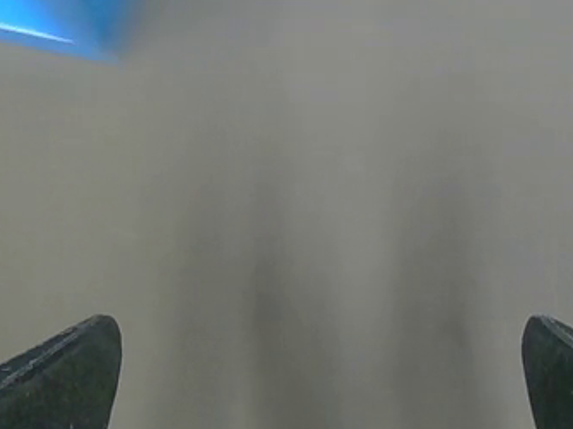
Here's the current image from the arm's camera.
Input: At what distance from the camera does the surface at x=96, y=11 appear? I need it in cm.
Output: The camera sees the surface at x=96, y=11 at a depth of 20.1 centimetres.
Input: Camera distance of the surface at x=108, y=225? I need it in cm.
Output: Looking through the camera, the surface at x=108, y=225 is about 19.5 centimetres away.
Input: Is the surface at x=524, y=340 nearer the camera than the surface at x=565, y=174 is? (Y/N)
Output: Y
Input: Find the distance between the surface at x=491, y=378 and the camera. I need it in cm.
Output: The surface at x=491, y=378 lies at roughly 17.9 centimetres from the camera.
Input: In three-dimensional space, how far apart are the surface at x=124, y=98 and the surface at x=524, y=340? I need it in cm.
Output: The estimated distance from the surface at x=524, y=340 to the surface at x=124, y=98 is 13.2 centimetres.
Input: Can you tell if the surface at x=357, y=122 is more than 30 centimetres away from the camera? (Y/N)
Output: N
Input: How long would a straight line from the surface at x=491, y=378 to the surface at x=96, y=11 be? I need it in cm.
Output: distance from the surface at x=491, y=378 to the surface at x=96, y=11 is roughly 15.3 centimetres
Input: What distance is the surface at x=124, y=98 from the camera at? I need it in cm.
Output: The scene depth at the surface at x=124, y=98 is 20.4 centimetres.
